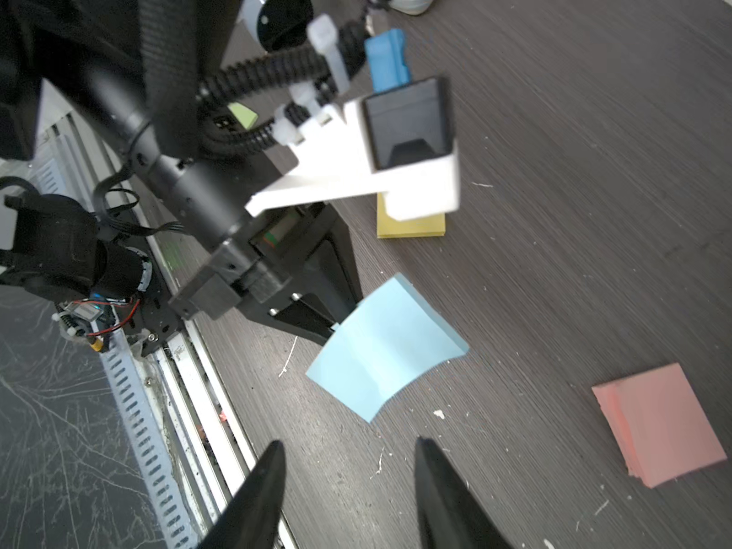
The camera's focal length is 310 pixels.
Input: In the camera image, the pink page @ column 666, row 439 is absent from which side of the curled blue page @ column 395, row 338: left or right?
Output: left
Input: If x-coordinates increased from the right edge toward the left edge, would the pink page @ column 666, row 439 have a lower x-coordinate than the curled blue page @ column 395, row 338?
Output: yes
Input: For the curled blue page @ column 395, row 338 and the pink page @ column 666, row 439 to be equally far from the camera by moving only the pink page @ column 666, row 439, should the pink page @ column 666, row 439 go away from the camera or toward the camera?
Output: toward the camera
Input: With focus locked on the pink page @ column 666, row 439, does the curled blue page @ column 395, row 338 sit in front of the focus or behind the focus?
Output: in front of the focus
